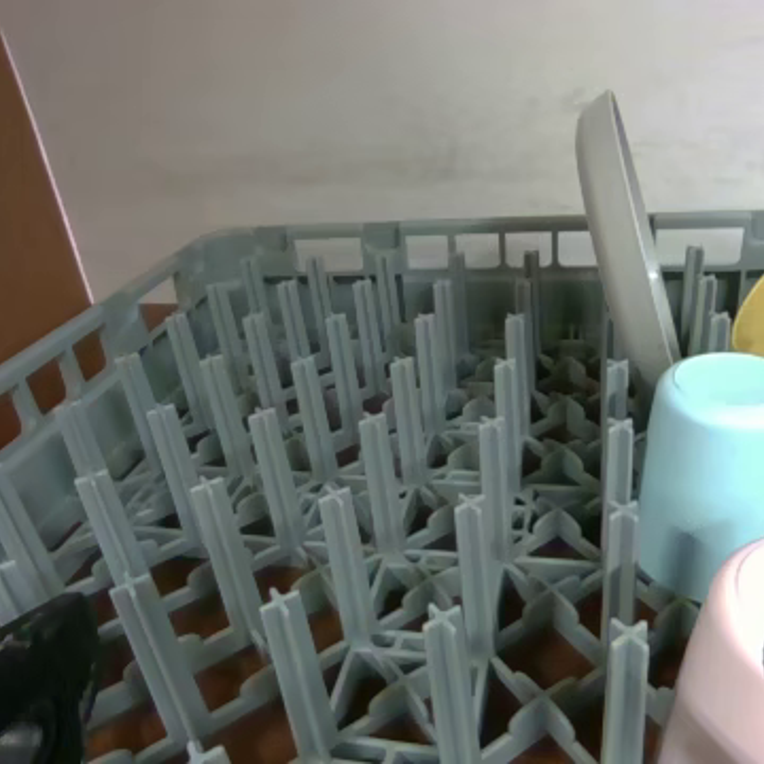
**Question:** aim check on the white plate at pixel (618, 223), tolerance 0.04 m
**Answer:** No

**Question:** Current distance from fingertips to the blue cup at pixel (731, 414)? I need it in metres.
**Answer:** Approx. 0.198 m

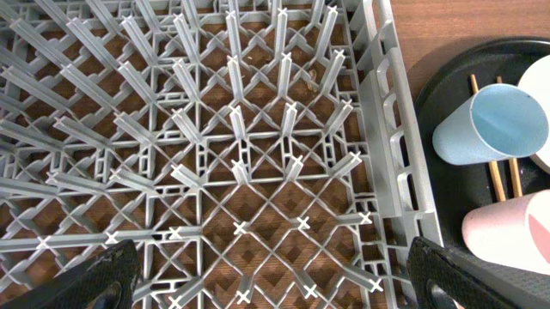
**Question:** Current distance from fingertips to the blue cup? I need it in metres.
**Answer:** Approx. 0.325 m

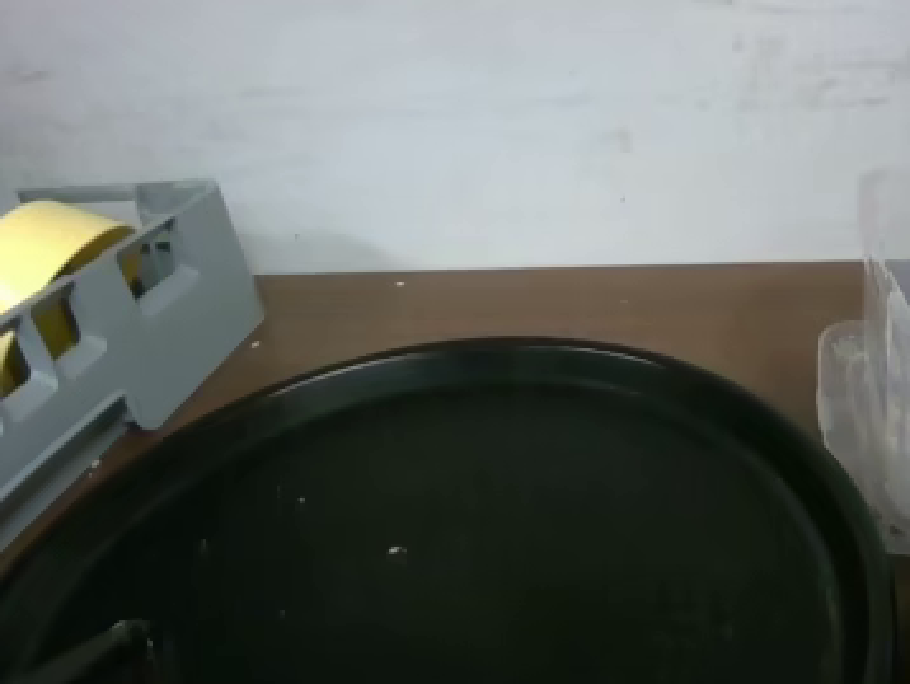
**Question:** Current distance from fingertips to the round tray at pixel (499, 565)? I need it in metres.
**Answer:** Approx. 0.261 m

